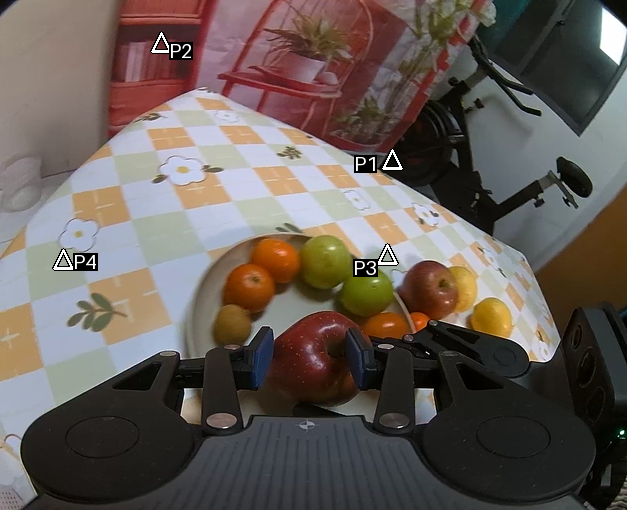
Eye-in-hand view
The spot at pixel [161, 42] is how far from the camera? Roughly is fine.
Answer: 444 mm.
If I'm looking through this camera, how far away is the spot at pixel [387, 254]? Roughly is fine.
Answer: 359 mm.
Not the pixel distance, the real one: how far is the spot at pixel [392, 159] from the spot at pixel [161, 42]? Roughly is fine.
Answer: 1264 mm.
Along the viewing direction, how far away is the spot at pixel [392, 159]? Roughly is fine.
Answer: 1443 mm.
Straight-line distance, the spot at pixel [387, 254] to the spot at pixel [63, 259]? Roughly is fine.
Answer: 352 mm.
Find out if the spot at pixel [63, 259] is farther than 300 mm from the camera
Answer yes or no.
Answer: No.
